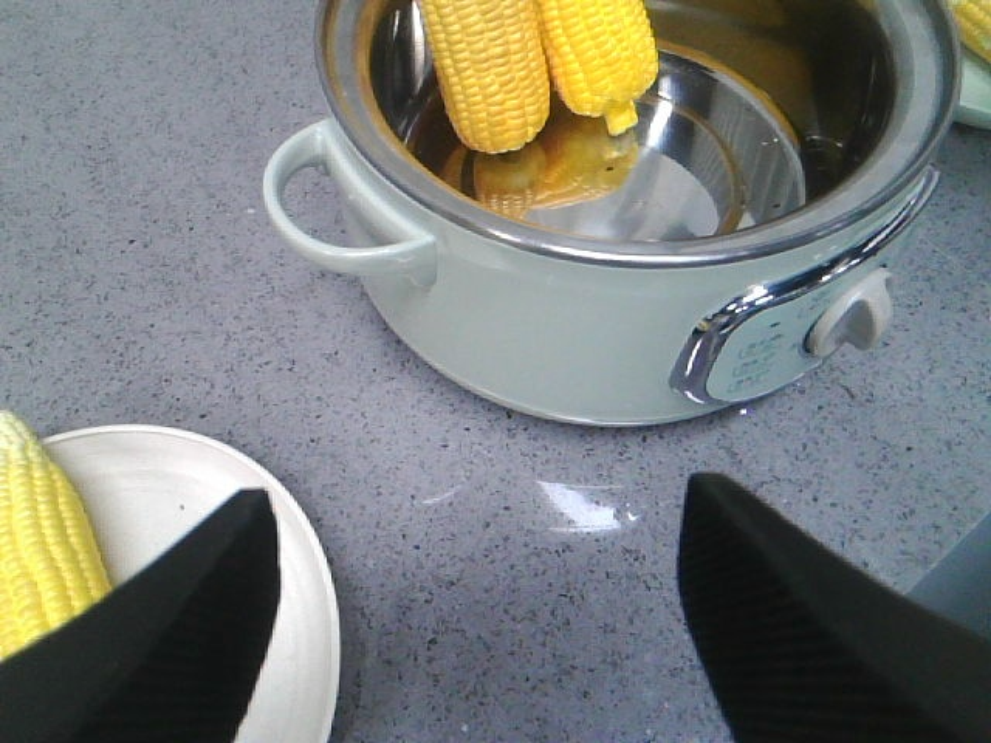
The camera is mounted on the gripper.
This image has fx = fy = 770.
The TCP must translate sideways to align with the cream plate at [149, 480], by 13.8 centimetres to the left.
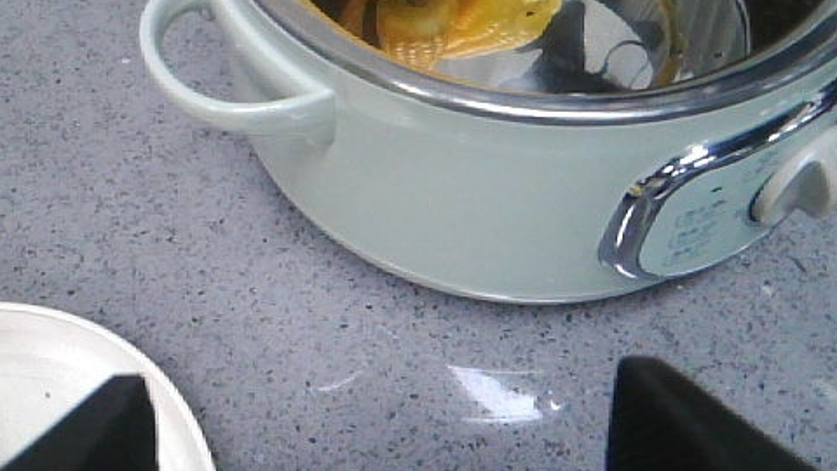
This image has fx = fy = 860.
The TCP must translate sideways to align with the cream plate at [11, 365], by 13.8 centimetres to the left.
